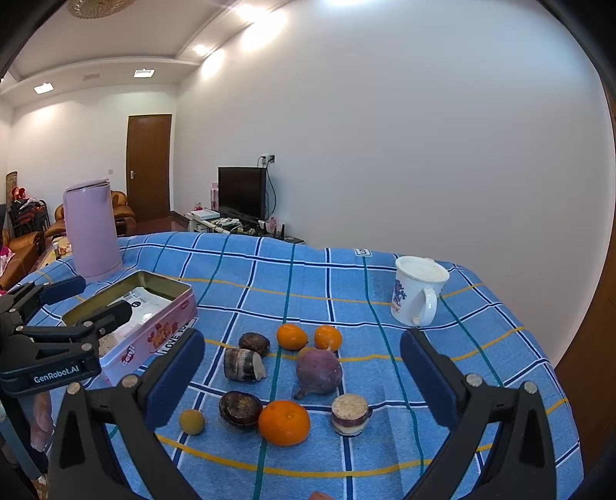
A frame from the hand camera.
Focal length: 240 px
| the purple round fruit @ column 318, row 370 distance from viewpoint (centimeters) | 22.1 |
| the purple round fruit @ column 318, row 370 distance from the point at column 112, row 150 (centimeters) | 473.1 |
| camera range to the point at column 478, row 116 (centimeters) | 77.9 |
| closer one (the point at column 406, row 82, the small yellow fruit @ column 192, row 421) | small yellow fruit @ column 192, row 421 |
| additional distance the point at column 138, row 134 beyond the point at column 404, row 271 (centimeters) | 271.7 |
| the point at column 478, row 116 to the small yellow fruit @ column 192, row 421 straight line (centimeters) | 150.7 |
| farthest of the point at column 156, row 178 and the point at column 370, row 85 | point at column 156, row 178 |
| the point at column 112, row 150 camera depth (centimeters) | 280.1 |
